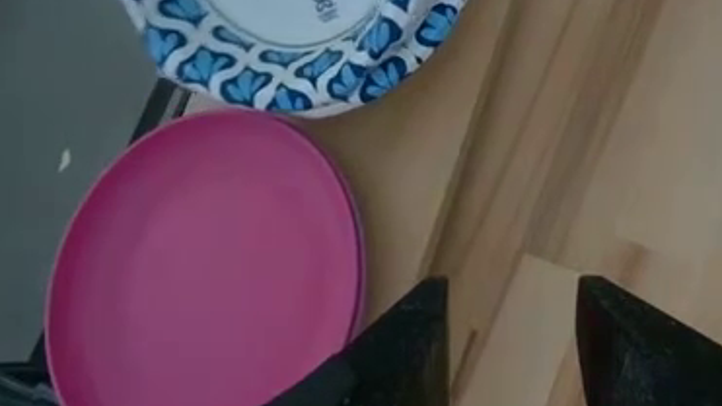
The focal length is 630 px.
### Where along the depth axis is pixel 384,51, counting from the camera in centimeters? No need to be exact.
about 30 cm

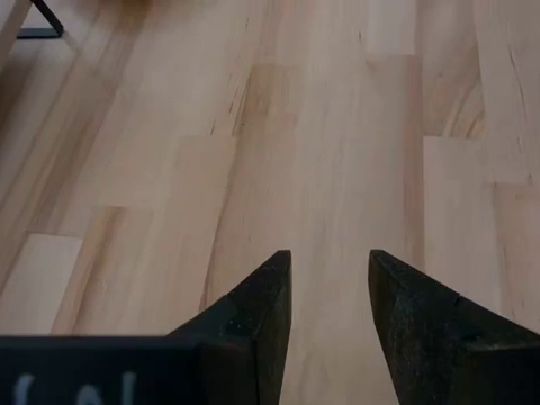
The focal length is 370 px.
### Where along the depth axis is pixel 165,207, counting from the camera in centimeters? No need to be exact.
about 27 cm

